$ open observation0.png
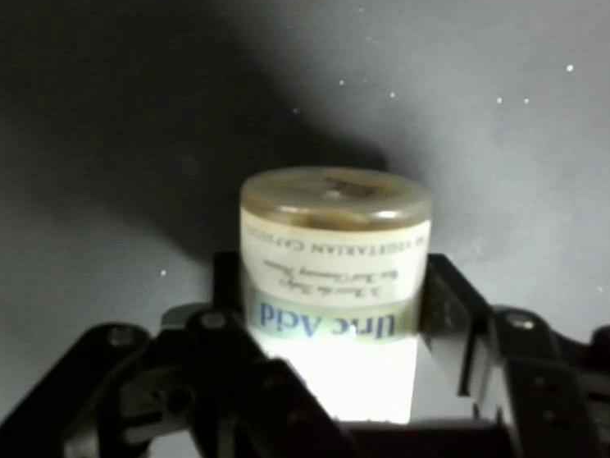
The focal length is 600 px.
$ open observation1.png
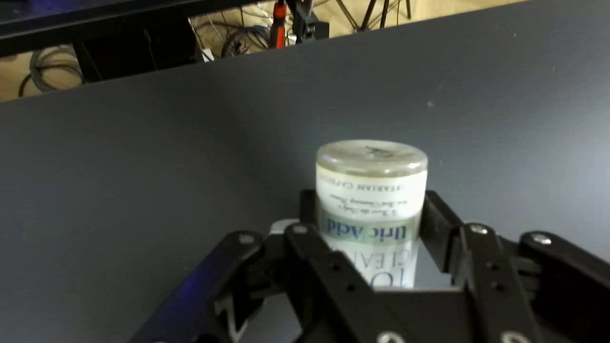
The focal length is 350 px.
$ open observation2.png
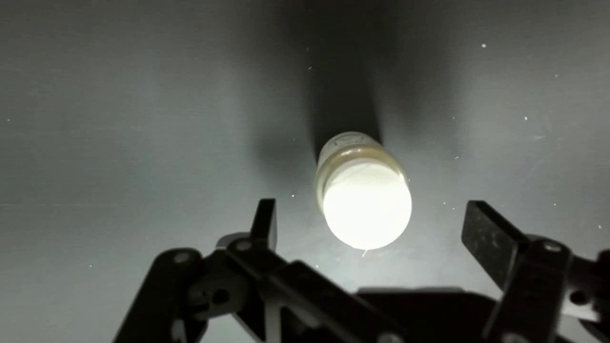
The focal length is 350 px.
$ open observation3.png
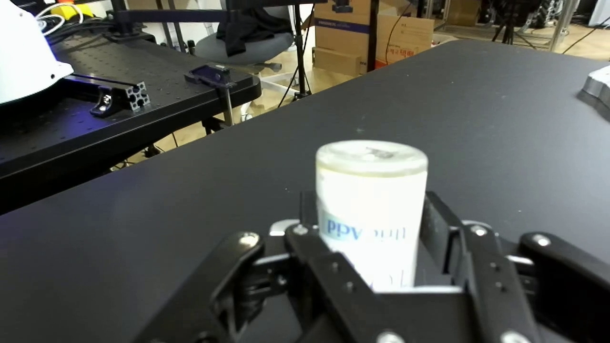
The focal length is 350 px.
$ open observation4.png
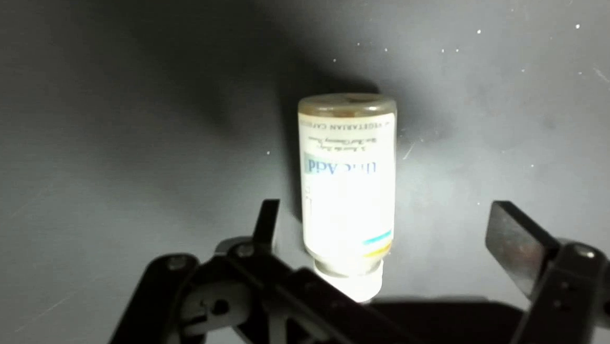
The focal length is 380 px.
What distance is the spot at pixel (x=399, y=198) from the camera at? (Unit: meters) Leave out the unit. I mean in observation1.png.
0.141

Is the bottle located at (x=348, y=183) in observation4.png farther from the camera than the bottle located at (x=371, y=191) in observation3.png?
yep

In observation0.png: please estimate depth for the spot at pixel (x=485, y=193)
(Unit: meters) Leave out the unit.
0.199

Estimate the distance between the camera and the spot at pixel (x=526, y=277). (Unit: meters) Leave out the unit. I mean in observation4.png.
0.130

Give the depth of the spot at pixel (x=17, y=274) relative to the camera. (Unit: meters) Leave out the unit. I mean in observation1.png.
0.256

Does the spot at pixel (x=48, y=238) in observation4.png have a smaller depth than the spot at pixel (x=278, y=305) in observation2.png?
nope

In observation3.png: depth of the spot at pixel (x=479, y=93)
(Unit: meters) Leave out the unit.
0.469

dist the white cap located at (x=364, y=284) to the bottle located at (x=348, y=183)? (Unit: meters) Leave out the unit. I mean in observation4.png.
0.062

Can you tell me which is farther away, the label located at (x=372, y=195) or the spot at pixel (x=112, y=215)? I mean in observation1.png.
spot at pixel (x=112, y=215)

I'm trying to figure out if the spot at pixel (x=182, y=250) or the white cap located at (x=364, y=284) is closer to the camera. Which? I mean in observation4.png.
white cap located at (x=364, y=284)

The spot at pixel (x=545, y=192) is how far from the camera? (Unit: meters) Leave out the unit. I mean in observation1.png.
0.371

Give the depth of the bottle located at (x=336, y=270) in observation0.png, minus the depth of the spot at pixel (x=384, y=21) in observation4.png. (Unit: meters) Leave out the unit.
-0.067

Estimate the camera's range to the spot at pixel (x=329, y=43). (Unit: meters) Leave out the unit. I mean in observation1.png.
0.408

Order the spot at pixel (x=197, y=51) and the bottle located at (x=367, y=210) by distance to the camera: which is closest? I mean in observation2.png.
bottle located at (x=367, y=210)

